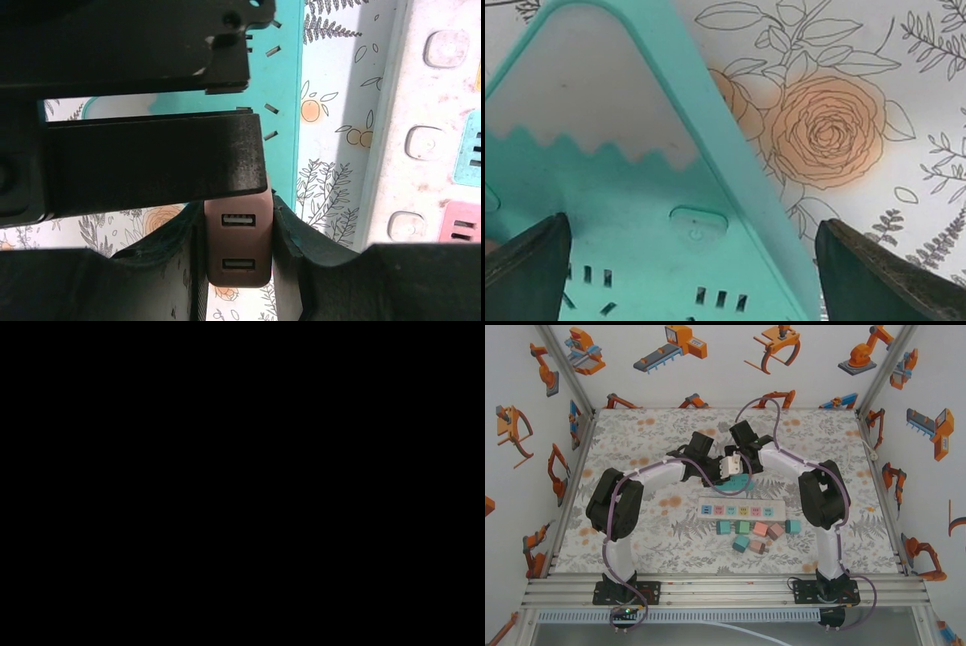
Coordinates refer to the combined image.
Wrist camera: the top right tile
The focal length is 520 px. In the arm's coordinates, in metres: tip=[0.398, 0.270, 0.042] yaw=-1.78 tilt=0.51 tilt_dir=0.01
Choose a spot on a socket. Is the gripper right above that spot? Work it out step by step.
Socket: at (631, 177)
Where the gripper would land: (692, 228)
Offset right in the picture ≈ -0.014 m
Offset up in the picture ≈ 0.019 m
Picture right, in the arm's axes = (cos(yaw), sin(yaw)) = (cos(-1.78), sin(-1.78)) = (-0.208, -0.978)
Picture up, in the arm's axes = (-sin(yaw), cos(yaw)) = (0.978, -0.208)
Move = offset right · picture right + offset up · picture up = -0.014 · (-0.208, -0.978) + 0.019 · (0.978, -0.208) = (0.021, 0.010) m
Target = tip + move = (0.398, 0.270) + (0.021, 0.010) = (0.419, 0.280) m
Length of the move = √(0.021² + 0.010²) = 0.023 m
Lined up (within 0.02 m)? 0.023 ≥ 0.02, so no
